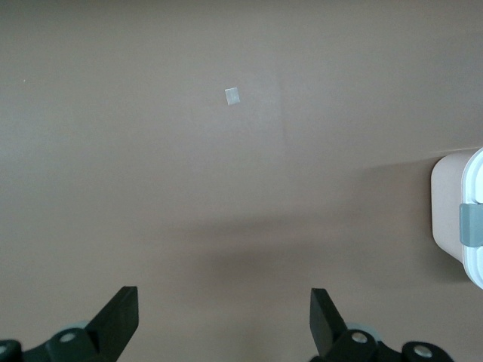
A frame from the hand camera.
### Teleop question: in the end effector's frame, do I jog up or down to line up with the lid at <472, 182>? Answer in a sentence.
In the tool frame, pointing straight at the lid at <472, 182> requires the gripper to move up.

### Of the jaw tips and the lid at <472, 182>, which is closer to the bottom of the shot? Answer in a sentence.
The jaw tips are closer to the bottom edge than the lid at <472, 182>.

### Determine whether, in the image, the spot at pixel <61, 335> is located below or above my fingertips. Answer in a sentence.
In the image, the spot at pixel <61, 335> is below the fingertips.

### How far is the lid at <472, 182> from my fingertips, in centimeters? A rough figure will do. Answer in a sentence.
The distance separating the lid at <472, 182> from the fingertips is 43 centimeters.

